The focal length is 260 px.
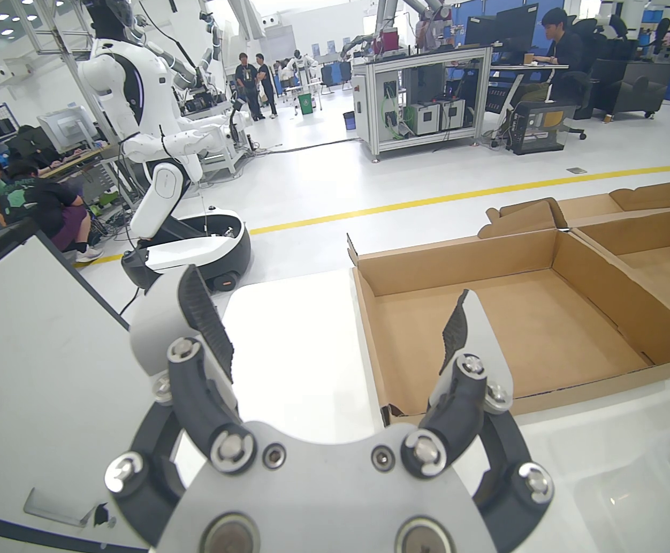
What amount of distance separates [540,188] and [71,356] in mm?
2727

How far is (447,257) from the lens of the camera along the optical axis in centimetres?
39.6

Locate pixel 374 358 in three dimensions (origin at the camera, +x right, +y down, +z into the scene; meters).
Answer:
(0.040, 0.082, 0.257)

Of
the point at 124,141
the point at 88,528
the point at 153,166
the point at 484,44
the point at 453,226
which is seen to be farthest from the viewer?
the point at 484,44

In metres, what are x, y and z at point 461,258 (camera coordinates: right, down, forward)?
(0.195, -0.028, 0.396)

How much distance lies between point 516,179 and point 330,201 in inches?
62.67

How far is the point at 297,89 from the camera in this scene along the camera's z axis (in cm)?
572.3

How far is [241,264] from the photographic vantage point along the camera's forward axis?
5.203 ft

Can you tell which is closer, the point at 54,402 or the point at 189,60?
the point at 54,402

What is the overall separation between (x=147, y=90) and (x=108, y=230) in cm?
239.6

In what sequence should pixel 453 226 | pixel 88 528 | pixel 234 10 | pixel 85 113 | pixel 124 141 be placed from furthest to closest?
pixel 234 10, pixel 85 113, pixel 453 226, pixel 124 141, pixel 88 528

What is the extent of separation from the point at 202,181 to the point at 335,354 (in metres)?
3.92

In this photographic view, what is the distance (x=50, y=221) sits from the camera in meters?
1.83

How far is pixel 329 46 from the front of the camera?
4.90m

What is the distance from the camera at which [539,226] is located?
406mm

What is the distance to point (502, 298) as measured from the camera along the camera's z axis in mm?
371

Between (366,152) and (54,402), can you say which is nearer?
(54,402)

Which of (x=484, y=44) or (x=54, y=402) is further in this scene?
(x=484, y=44)

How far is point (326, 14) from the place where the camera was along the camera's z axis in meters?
4.52

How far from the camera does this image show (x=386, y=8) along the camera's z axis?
2467 mm

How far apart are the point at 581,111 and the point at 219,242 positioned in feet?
14.62

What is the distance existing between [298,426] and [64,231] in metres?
2.83

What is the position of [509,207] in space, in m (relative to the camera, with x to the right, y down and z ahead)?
(0.353, -0.139, 0.516)
